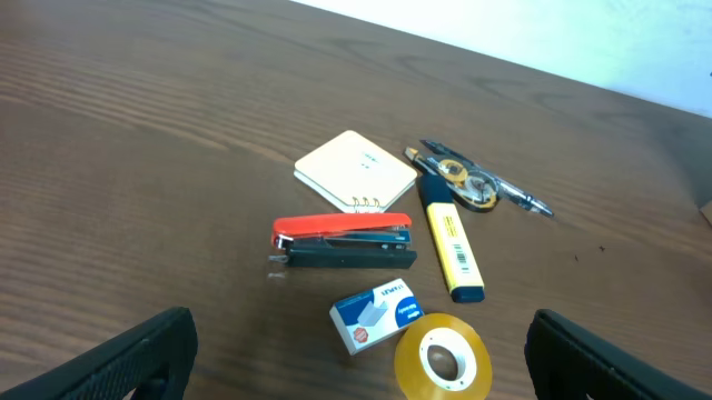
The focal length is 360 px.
> Within 50 mm, is the end effector aimed at the yellow highlighter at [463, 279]?
no
> How far is the tape roll at [438, 329] displaced sideways from the gripper fingers in mm? A rough figure will do.
Looks like 50 mm to the right.
> What's the depth to the yellow highlighter in mm? A rough figure will do.
It's roughly 255 mm from the lens.
> What's the along-axis gap between the gripper tips and the tape roll at [438, 329] in mm? A rough figure will do.
That'd be 93 mm.
